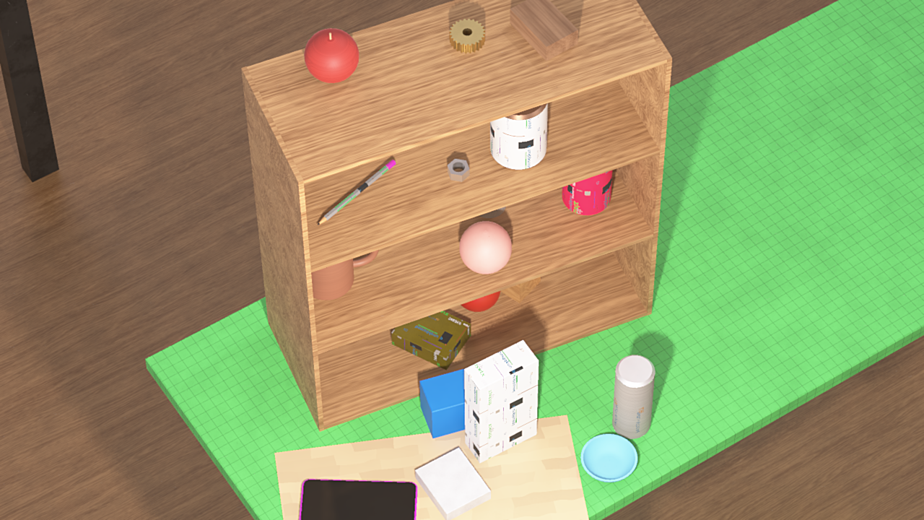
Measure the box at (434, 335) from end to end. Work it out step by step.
Actual span ≈ 8.5 cm
Edge pixels: (408, 322), (461, 348)
Apparent span = √((461 − 408)² + (348 − 322)²) = 59 px
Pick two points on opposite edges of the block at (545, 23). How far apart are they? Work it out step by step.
Actual span ≈ 5.6 cm
Edge pixels: (528, 41), (559, 11)
Apparent span = √((559 − 528)² + (41 − 11)²) = 43 px
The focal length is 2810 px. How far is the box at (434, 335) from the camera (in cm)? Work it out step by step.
Distance = focal length × actual span / apparent span = 2810 × 8.5 / 59 = 404.8 cm
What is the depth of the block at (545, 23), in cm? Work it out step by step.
Distance = focal length × actual span / apparent span = 2810 × 5.6 / 43 = 366.0 cm
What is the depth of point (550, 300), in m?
4.01
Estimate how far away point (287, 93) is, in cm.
352.7
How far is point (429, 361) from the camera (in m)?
3.94
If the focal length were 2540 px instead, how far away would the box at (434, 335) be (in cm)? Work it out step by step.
Distance = focal length × actual span / apparent span = 2540 × 8.5 / 59 = 365.9 cm
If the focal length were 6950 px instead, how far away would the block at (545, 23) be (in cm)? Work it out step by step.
Distance = focal length × actual span / apparent span = 6950 × 5.6 / 43 = 905.1 cm
